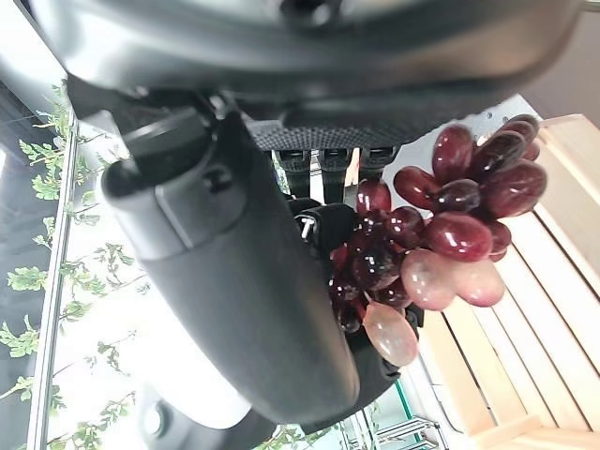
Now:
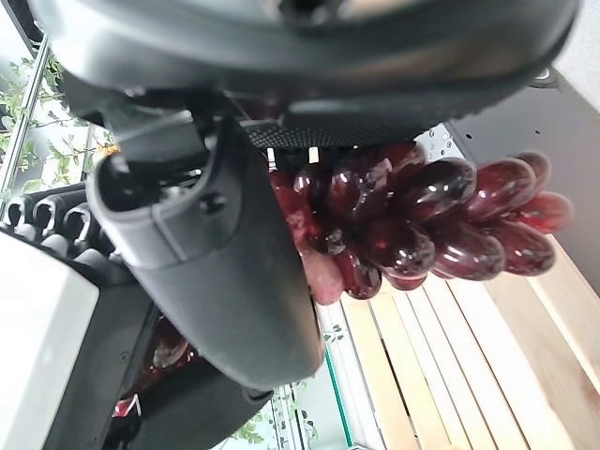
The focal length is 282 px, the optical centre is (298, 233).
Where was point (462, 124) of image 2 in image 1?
hidden
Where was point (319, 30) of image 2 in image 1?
on the gripper
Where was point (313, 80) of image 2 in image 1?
on the gripper
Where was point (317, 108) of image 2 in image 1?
on the gripper
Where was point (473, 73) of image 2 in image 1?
on the gripper
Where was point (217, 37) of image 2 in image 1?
on the gripper
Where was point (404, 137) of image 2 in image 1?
on the gripper
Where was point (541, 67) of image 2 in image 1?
on the gripper
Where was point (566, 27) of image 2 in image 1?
on the gripper
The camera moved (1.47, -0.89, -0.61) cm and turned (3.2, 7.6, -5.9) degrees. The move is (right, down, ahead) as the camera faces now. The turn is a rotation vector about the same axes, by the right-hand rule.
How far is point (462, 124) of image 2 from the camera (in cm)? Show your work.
In image 1: hidden, so can't triangulate
Depth by eye ~ 47.6 cm
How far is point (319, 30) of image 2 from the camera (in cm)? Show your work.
In image 1: it moves with the camera, so can't triangulate
Depth by eye ~ 4.1 cm
